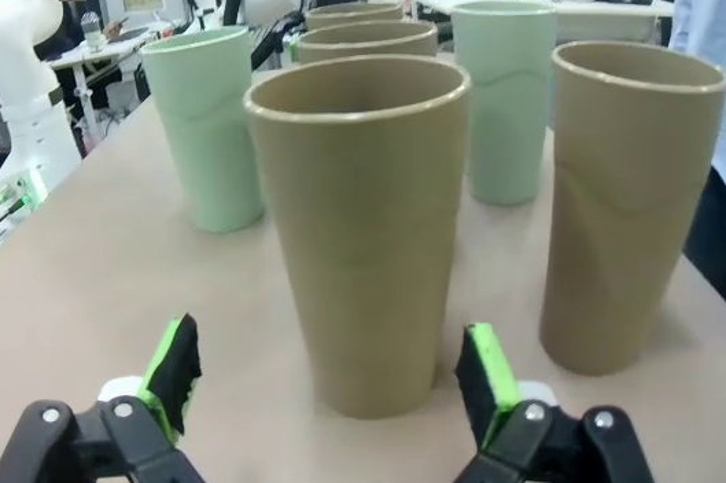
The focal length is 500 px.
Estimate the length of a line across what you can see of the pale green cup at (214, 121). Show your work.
Actual size ≈ 17.1 cm
Endpoints: (192, 34), (241, 228)
Size in pixels = sqrt((241 - 192)^2 + (228 - 34)^2) = 200 px
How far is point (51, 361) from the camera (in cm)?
28.1
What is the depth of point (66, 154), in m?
0.79
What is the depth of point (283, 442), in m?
0.21
